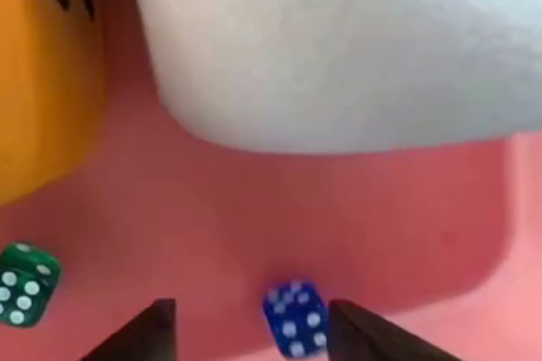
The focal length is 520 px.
How big is the gap between the gripper tips and the tiny blue die at pixel <295, 320>?
=> approx. 15 mm
